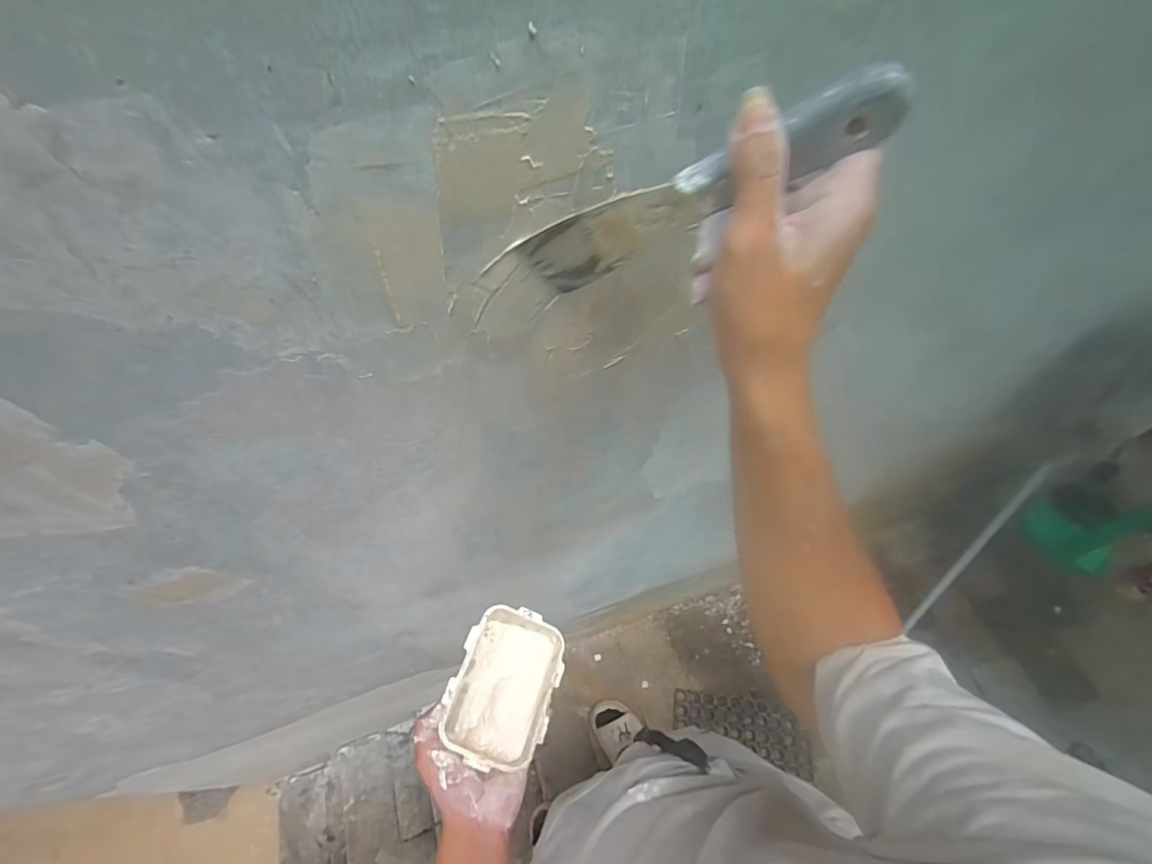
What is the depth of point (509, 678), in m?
0.486
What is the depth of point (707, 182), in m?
0.248
